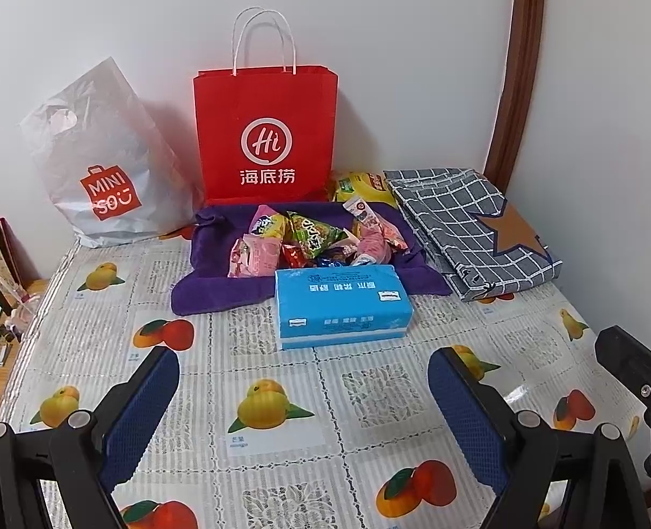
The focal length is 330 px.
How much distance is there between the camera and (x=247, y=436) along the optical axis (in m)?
0.285

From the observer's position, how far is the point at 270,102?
0.470 metres

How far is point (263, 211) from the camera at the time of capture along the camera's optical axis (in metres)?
0.507

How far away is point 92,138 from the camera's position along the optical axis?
36.4cm

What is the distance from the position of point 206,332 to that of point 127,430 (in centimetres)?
33.9

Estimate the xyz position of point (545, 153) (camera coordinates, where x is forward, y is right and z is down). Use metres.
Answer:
(0.603, 0.512, -0.250)

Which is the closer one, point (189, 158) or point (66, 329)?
point (66, 329)

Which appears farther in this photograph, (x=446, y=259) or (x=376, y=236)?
(x=446, y=259)

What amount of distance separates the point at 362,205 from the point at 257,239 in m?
0.164

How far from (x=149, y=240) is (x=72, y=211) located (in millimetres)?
157

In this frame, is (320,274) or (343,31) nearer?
(320,274)

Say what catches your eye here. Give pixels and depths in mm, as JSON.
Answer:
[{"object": "white plastic bag", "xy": [111, 166], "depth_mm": 414}, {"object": "snacks", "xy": [310, 238], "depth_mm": 457}, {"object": "fruit-print table cover", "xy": [256, 477], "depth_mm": 254}, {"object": "blue tissue pack", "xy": [343, 305], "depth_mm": 366}, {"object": "purple cloth", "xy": [224, 292], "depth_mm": 409}, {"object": "folded checked fabric", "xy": [465, 230], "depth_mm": 581}]

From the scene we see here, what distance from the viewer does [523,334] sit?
1.366 feet

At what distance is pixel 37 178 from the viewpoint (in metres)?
0.504

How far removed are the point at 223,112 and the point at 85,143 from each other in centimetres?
22.4

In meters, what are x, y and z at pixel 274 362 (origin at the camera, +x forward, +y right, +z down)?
(0.365, -0.058, 0.113)

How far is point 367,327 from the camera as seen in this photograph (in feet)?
1.234

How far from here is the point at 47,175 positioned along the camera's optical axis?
0.391 m
